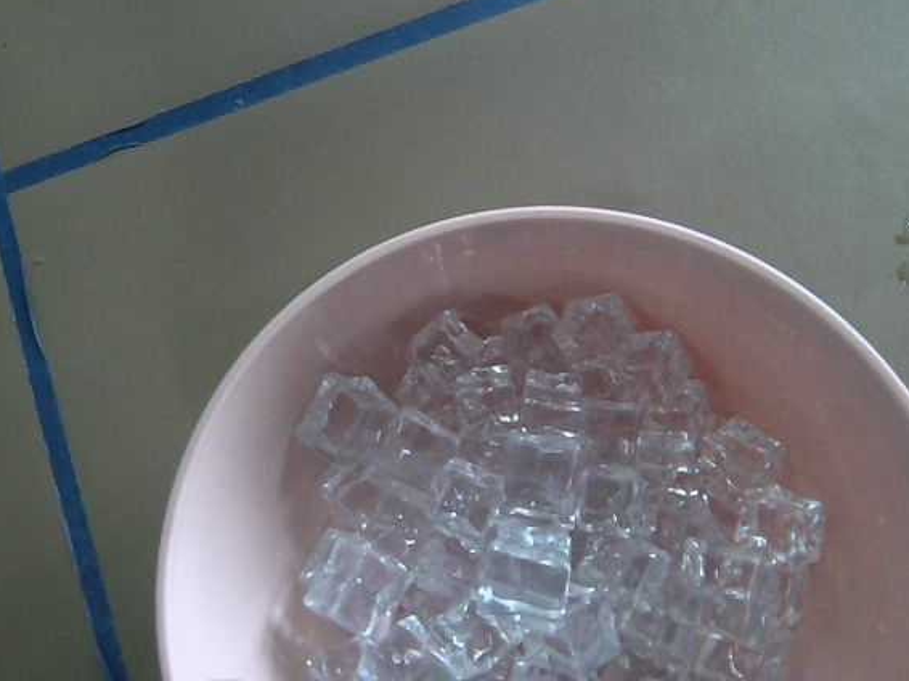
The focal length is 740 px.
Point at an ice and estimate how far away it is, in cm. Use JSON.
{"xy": [349, 415], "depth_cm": 24.7}
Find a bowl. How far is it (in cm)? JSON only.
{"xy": [781, 360], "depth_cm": 20.4}
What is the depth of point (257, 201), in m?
0.30
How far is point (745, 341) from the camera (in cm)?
21.1
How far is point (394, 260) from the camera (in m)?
0.20
